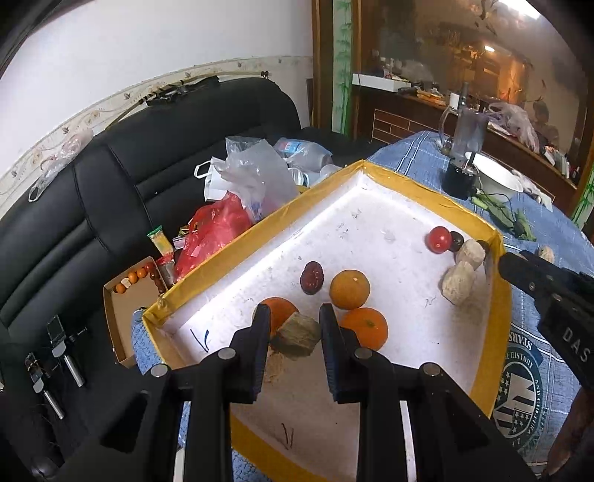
Input: Which is closer: the red date at (312, 277), the small box at (130, 297)?
Output: the red date
Input: Camera distance of the black sofa at (149, 156)? Round it.
Output: About 24 inches.
Input: Give me the range from the camera to the surface at (285, 422). Round it.
Output: Its depth is about 5 inches.
Input: Tell me how far into the scene the surface at (267, 110) sits, measured from the camera. Round it.
Output: Estimated at 36 inches.
Input: From where the camera stands, is the surface at (356, 435) or the surface at (360, 219) closer?
Output: The surface at (356, 435) sits closer.
Input: Compute the depth of the surface at (152, 337) in camera coordinates. Round it.
Output: It's about 4 inches away.
Input: Is it the surface at (473, 191) or the surface at (102, 221) that's closer to the camera?
Output: Looks like the surface at (473, 191).
